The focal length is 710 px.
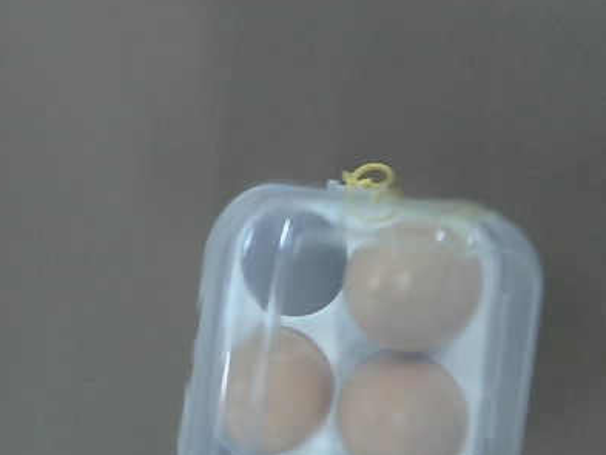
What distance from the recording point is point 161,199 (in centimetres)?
31.0

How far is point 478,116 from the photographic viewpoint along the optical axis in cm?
27.3

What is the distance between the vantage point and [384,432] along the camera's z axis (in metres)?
0.234

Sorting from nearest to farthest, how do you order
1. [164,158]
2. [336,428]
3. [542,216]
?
1. [336,428]
2. [542,216]
3. [164,158]

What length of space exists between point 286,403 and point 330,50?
139 mm

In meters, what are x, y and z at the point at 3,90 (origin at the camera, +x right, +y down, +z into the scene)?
(-0.142, -0.065, 0.330)

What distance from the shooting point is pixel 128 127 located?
1.026 ft

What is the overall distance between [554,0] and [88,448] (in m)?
0.271

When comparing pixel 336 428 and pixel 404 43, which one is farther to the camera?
pixel 404 43

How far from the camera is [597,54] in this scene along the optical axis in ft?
0.856

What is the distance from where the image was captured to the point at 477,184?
0.274 meters

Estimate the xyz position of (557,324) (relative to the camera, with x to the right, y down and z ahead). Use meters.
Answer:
(0.093, 0.035, 0.269)

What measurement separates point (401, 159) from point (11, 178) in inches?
7.21

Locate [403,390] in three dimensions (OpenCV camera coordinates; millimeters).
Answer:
(32, 53, 236)

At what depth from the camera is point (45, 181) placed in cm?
32.6

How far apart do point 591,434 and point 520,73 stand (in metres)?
0.134

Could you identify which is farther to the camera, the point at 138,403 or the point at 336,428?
the point at 138,403

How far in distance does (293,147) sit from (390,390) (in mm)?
107

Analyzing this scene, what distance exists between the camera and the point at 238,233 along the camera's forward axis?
26.3cm

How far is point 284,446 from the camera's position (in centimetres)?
24.5

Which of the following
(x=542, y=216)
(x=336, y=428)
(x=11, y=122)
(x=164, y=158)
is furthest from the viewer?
(x=11, y=122)

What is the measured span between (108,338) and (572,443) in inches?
7.61

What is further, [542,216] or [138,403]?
[138,403]
